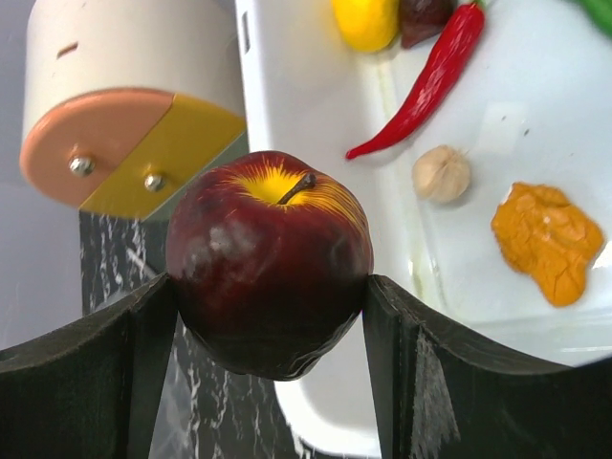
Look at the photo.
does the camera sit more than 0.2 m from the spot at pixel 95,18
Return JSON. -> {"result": true}
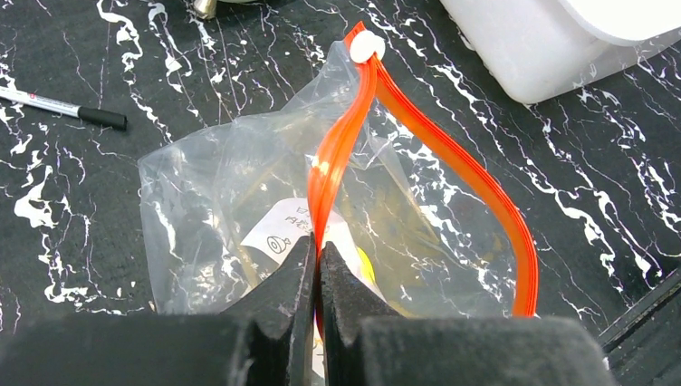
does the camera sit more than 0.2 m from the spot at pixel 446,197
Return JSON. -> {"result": true}
